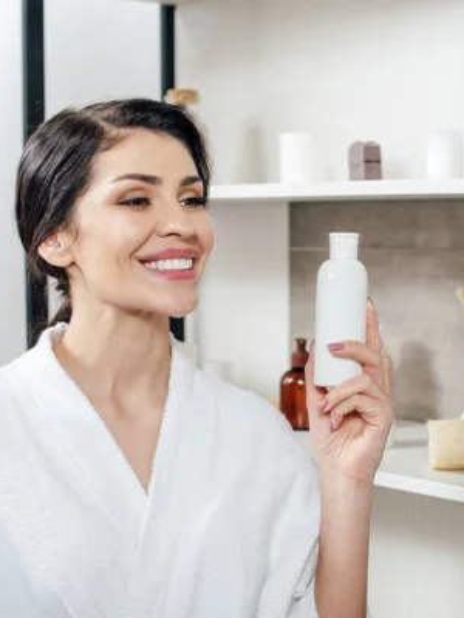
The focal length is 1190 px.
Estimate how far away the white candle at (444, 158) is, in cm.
174.2
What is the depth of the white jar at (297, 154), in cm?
195.0
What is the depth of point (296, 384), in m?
2.00
